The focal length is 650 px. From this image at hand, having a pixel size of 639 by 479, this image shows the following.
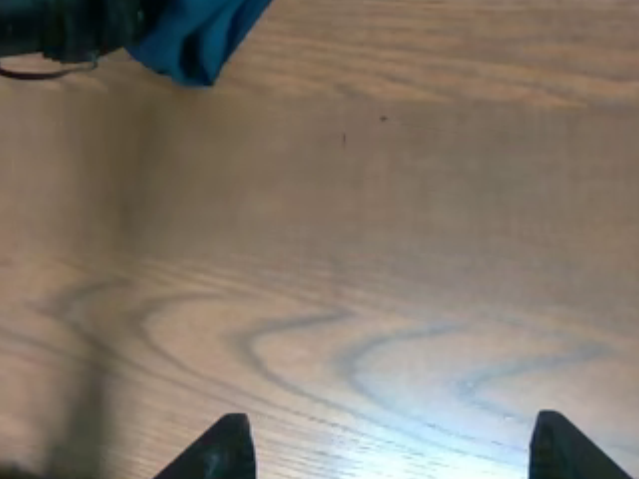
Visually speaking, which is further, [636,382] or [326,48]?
[326,48]

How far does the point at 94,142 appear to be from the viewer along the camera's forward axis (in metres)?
0.661

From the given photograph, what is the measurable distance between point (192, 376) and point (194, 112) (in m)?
0.240

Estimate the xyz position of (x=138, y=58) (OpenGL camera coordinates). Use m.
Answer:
(-0.168, 0.170, -0.627)

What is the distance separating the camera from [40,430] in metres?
0.643

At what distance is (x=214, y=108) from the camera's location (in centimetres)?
60.9

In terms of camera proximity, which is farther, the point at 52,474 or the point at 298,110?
the point at 52,474

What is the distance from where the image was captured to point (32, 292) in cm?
66.8

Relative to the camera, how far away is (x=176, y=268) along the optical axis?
603 mm

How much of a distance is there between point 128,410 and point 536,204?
0.400 m

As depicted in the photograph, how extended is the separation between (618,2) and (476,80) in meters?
0.122

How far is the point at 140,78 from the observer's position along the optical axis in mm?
649

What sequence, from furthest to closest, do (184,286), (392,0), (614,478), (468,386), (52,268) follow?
(52,268) → (184,286) → (392,0) → (468,386) → (614,478)

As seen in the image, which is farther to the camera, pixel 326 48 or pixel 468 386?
pixel 326 48

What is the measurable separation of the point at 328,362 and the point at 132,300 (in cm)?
20.3

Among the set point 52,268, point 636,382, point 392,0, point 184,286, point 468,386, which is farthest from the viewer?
point 52,268

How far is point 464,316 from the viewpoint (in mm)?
490

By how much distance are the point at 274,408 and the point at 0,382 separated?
0.299m

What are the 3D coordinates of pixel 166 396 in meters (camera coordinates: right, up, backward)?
(-0.132, -0.138, -0.591)

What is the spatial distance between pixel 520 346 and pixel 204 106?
355 mm

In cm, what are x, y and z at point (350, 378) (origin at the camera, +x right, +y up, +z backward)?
(2.6, -11.1, -52.2)

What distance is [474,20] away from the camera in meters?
0.517

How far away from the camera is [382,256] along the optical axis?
0.524 meters
